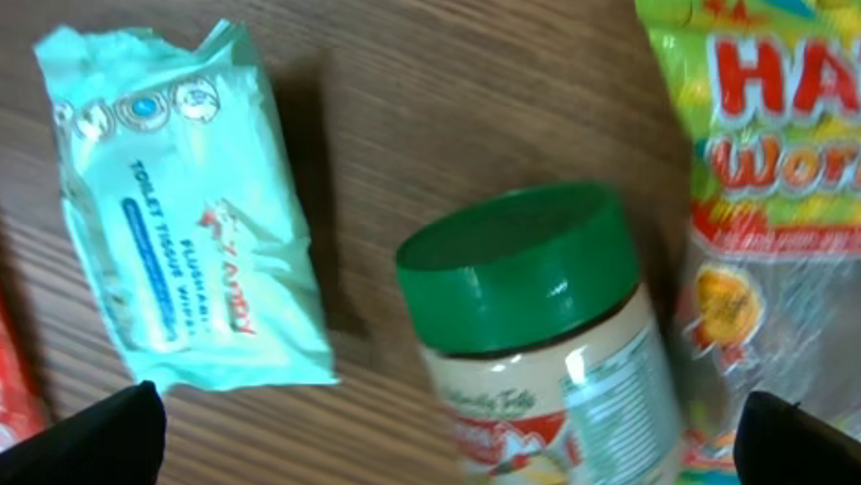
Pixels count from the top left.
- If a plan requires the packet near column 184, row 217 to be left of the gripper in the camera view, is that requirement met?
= yes
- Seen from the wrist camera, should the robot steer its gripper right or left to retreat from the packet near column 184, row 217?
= right
